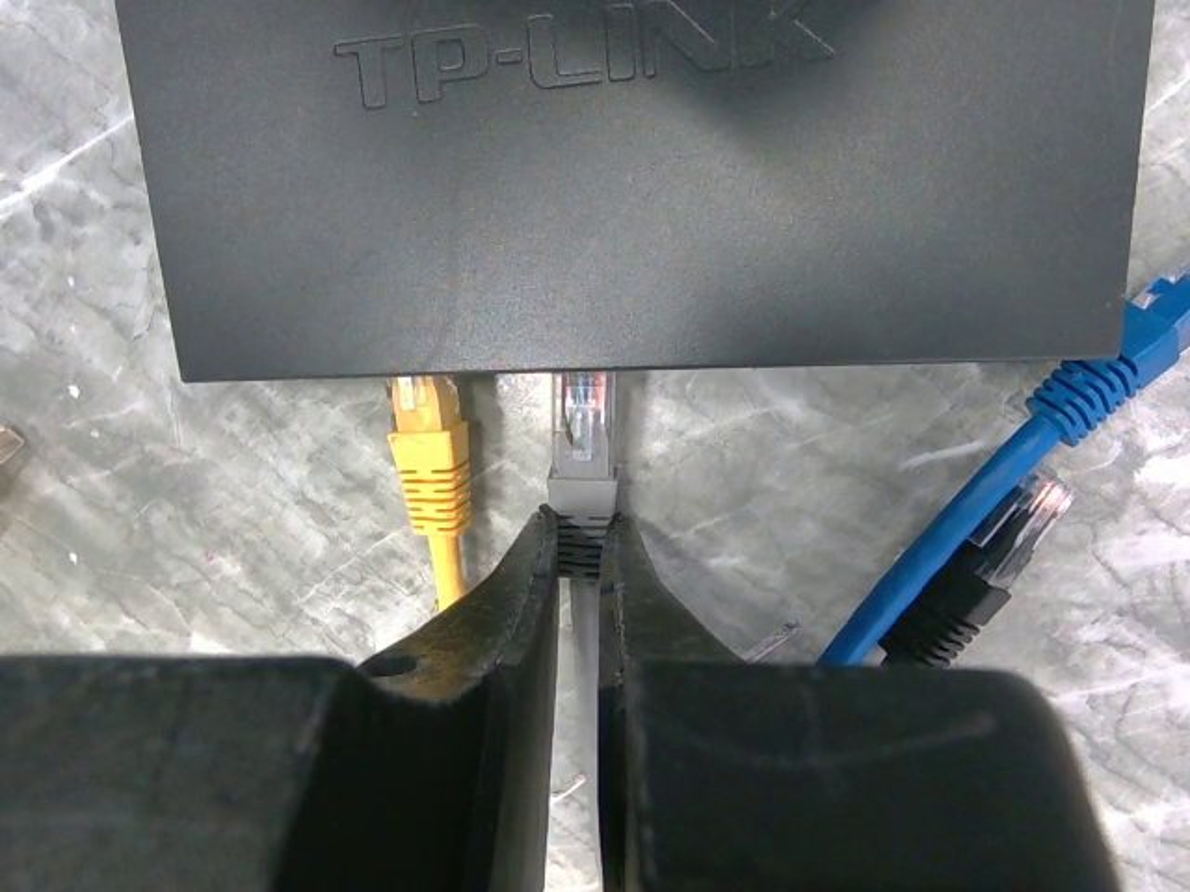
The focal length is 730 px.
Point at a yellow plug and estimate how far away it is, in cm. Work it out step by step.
Location: (428, 441)
Opposite edges: (404, 494), (469, 492)
Size in the image = sqrt((469 - 404)**2 + (494 - 492)**2) = 65 px
Actual size ~ 1.3 cm
Depth = focal length * actual size / size in the image = 730 * 1.3 / 65 = 14.6 cm
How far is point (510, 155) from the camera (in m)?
0.114
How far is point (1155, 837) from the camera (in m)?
0.144
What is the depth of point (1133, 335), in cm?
11.7
